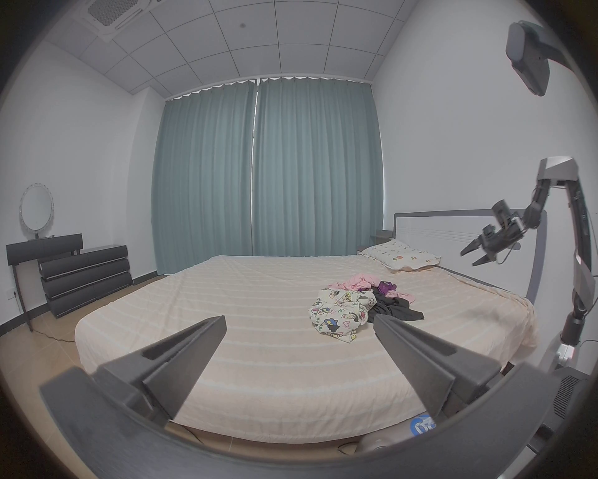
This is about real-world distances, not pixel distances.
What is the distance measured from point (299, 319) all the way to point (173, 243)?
2.352 meters

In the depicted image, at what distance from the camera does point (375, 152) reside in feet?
6.139

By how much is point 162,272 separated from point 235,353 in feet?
8.487

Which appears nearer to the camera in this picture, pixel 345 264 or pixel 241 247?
pixel 345 264

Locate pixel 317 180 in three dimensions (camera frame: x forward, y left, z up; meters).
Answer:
(1.925, -0.237, 0.725)

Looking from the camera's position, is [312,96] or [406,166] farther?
[312,96]

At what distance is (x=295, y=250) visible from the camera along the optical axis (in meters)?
2.024

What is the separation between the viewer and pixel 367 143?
73.31 inches

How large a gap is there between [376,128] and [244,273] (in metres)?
2.389

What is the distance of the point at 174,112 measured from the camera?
1749 mm

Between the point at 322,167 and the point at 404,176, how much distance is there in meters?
0.960

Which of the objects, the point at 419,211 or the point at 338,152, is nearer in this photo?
the point at 419,211

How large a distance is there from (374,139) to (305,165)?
1.041m

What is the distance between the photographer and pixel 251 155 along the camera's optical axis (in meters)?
1.873

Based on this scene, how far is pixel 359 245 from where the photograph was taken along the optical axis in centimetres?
205.2

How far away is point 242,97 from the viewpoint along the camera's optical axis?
5.779ft

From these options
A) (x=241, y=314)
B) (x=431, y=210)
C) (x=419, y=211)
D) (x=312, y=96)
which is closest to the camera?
(x=241, y=314)

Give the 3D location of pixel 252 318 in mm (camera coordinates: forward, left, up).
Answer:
(561, 172, -299)

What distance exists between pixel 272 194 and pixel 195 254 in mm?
1353

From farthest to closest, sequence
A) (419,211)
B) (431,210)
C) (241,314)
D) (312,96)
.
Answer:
(312,96)
(419,211)
(431,210)
(241,314)

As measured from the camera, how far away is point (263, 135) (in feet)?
6.047

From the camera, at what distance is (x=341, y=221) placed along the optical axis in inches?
78.55

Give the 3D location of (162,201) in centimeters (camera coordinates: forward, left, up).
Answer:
(192.9, 200.4, 55.1)
